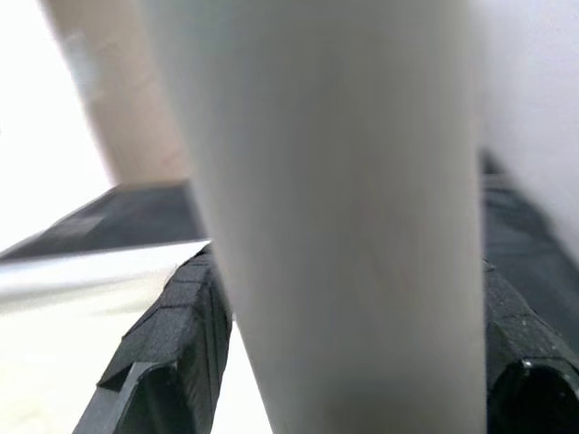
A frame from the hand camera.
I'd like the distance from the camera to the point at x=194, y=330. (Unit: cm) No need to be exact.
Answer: 7
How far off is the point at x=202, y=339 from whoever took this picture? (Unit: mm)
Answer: 68
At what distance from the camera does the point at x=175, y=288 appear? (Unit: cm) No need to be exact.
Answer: 7
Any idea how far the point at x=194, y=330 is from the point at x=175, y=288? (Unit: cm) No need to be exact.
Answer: 1
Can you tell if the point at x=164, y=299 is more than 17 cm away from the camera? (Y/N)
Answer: N.
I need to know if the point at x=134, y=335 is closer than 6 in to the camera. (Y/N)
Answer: Y.
